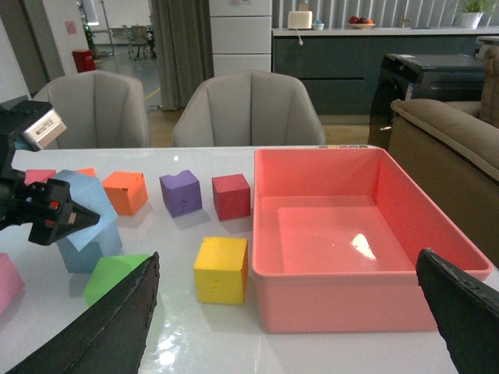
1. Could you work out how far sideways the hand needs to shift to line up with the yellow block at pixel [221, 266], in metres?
0.044 metres left
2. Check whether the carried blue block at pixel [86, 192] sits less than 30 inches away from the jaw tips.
yes
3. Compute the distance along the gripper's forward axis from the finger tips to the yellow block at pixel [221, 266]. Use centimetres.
approximately 20.3 centimetres
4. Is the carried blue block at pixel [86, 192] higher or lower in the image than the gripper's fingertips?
higher
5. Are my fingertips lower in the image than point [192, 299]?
no
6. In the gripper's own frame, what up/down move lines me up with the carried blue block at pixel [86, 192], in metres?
0.124 metres down
